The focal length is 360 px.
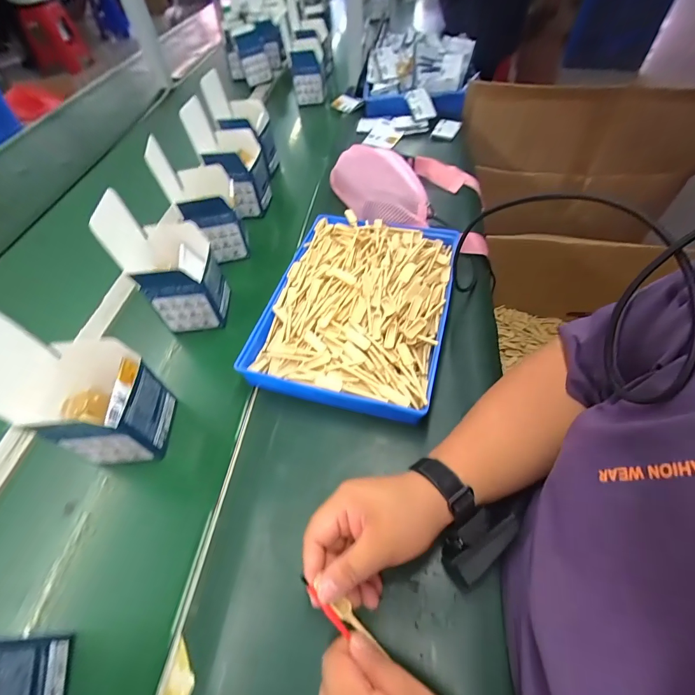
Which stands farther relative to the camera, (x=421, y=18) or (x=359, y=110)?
(x=421, y=18)

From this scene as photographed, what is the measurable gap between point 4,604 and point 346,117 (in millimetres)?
1075

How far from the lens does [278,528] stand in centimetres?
36.9

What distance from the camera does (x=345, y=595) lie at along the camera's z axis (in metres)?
0.28

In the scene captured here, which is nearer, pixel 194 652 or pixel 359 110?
pixel 194 652

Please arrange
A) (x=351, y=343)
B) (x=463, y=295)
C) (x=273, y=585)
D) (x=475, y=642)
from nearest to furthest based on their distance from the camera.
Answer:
(x=475, y=642) → (x=273, y=585) → (x=351, y=343) → (x=463, y=295)

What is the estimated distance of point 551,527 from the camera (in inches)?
10.52

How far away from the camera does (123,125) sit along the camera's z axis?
3.498 ft

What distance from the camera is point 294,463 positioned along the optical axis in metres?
0.40

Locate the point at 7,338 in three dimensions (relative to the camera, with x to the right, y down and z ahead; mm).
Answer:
(-313, -8, 332)

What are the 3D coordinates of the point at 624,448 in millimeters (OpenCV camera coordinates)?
(178, 65, 232)

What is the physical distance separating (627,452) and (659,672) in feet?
0.36

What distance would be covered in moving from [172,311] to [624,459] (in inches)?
20.10

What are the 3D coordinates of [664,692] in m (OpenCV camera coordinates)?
(0.154, 0.167, 0.174)

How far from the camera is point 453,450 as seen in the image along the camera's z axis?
1.108 feet

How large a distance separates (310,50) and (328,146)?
239 millimetres

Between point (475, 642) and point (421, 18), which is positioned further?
point (421, 18)

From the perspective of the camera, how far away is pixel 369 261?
0.50 metres

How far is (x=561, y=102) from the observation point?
76.3cm

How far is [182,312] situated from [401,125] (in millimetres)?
662

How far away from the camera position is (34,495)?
48.3 cm

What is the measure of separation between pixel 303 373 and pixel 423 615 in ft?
0.87

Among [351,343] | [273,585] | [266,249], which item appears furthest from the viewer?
[266,249]
